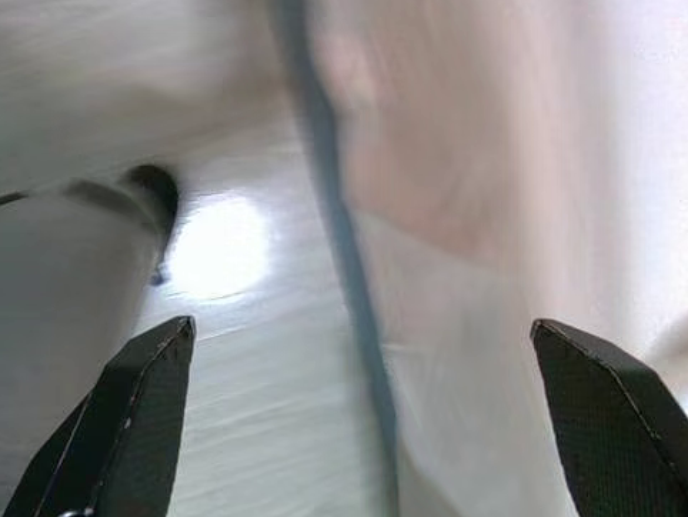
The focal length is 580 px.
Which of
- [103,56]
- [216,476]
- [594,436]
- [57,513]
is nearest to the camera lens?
[57,513]

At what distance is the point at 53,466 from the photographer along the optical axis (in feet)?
0.23

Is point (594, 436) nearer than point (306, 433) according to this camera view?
Yes

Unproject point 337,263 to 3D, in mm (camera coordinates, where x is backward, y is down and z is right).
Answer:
(-638, 6, -8)

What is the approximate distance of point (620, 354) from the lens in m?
0.10

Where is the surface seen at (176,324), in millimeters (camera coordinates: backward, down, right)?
(-105, 12, -31)

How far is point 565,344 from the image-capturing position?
0.340 ft

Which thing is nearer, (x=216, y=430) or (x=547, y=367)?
(x=547, y=367)

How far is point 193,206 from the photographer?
604 mm

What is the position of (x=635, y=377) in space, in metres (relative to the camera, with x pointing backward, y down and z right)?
(-0.088, 0.018, 0.043)

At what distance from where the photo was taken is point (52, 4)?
0.54 meters

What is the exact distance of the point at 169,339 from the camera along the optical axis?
0.10 meters

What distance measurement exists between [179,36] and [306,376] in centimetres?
38.9

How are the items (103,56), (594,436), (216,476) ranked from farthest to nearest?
1. (216,476)
2. (103,56)
3. (594,436)

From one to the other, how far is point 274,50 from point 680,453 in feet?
1.87

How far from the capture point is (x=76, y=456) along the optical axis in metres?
0.07

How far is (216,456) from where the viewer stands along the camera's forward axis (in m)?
0.68

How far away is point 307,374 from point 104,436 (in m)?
0.61

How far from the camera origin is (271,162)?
606mm

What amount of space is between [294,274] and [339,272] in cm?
4.9

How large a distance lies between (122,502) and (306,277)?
57.1cm

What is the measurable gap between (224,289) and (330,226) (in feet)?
0.44
